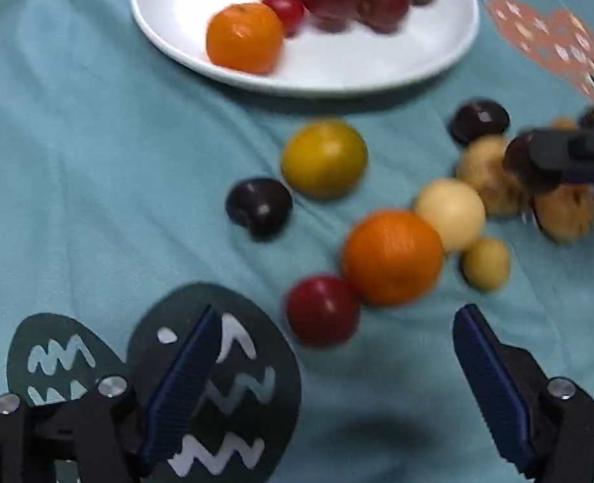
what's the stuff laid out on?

It's laid out on a blue-teal patterned cloth.

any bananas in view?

No, there are no bananas in view.

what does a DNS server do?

Translates domain names into IP addresses.

Give me the range from the camera to the red fruit located at (322, 309). (Unit: centimetres) Round it.

16 centimetres.

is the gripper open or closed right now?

The gripper is open, with its two fingers spread apart.

